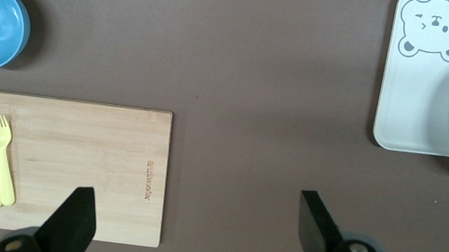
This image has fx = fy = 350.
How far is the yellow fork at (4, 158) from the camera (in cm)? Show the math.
True span ≈ 15.3 cm
Endpoints: (1, 115), (9, 204)
Apparent span = √((9 − 1)² + (204 − 115)²) = 89 px
Depth = focal length × true span / apparent span = 350 × 15.3 / 89 = 60.2 cm
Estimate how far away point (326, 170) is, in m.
0.584
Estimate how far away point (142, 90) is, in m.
0.565
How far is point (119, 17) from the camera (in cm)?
54.9
